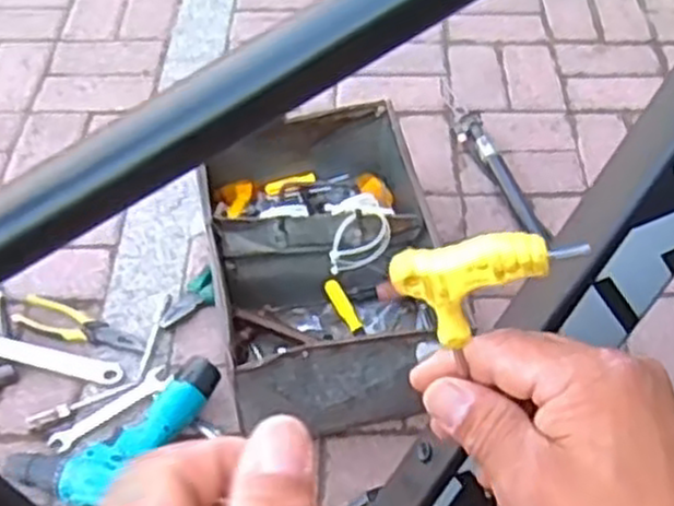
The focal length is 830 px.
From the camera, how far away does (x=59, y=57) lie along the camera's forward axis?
1.471m

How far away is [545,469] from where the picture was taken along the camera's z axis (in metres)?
0.278

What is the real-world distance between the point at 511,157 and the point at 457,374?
1030mm

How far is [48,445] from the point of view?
39.66 inches

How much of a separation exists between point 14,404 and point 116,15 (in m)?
0.783

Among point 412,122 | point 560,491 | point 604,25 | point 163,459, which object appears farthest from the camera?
point 604,25

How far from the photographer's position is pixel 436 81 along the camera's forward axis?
140.7 cm

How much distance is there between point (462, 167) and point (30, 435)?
699 mm

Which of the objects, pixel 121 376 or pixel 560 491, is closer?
pixel 560 491

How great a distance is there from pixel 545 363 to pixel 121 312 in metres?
0.913

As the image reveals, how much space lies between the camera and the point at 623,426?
27.5 centimetres

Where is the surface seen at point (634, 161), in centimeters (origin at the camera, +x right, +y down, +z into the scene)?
(14.3, -4.4, 38.5)

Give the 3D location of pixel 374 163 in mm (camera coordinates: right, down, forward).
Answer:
(55, -128, 1187)

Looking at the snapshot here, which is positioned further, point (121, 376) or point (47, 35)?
point (47, 35)

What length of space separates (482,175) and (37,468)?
2.362 ft

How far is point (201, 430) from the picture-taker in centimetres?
101.0

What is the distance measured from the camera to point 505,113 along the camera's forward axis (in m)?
1.358

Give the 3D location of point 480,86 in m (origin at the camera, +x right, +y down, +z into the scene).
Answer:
(0.245, -0.283, 1.396)

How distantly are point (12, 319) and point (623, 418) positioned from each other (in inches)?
38.81

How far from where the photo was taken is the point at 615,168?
39.3 centimetres

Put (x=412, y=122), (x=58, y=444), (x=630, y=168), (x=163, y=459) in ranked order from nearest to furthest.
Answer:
(x=163, y=459) < (x=630, y=168) < (x=58, y=444) < (x=412, y=122)

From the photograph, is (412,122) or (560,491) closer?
(560,491)

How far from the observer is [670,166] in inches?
14.04
